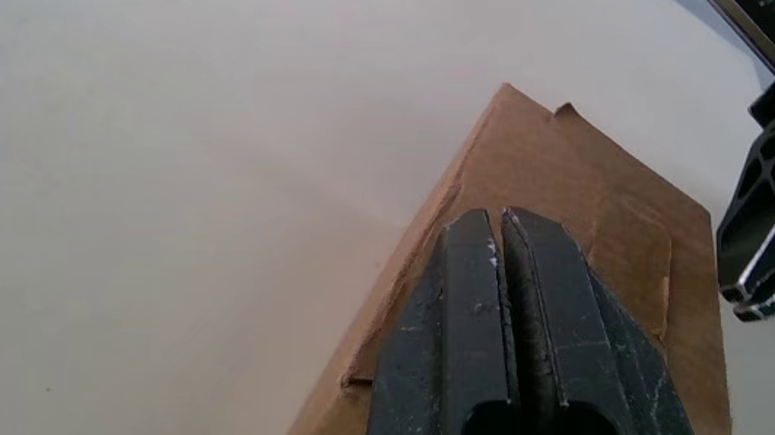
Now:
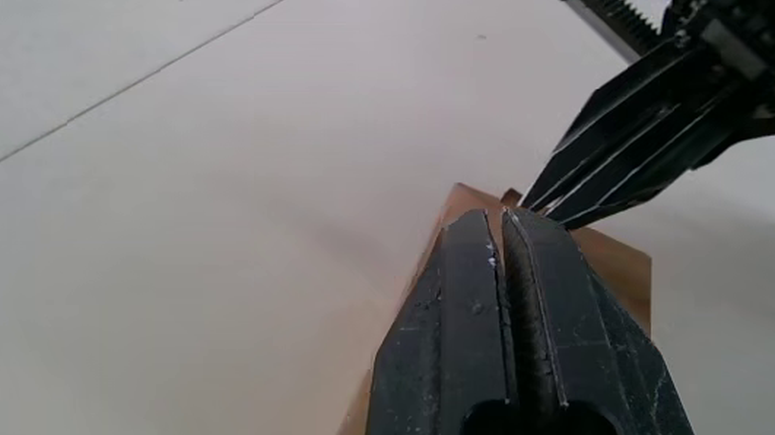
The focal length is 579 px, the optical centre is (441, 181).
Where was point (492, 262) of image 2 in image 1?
on the gripper
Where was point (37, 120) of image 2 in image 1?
out of view
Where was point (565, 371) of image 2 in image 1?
on the gripper
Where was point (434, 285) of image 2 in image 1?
on the gripper
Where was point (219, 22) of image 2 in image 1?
out of view
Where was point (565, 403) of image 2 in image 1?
on the gripper
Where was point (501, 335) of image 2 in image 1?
on the gripper
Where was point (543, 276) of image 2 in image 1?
on the gripper
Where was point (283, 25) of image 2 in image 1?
out of view
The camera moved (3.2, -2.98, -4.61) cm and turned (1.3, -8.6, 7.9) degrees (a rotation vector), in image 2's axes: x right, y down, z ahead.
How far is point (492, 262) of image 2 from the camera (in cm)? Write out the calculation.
In image 1: it moves with the camera, so can't triangulate
Depth ≈ 7.5 cm
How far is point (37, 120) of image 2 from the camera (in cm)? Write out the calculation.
In image 1: out of view, so can't triangulate
Depth ≈ 25.9 cm
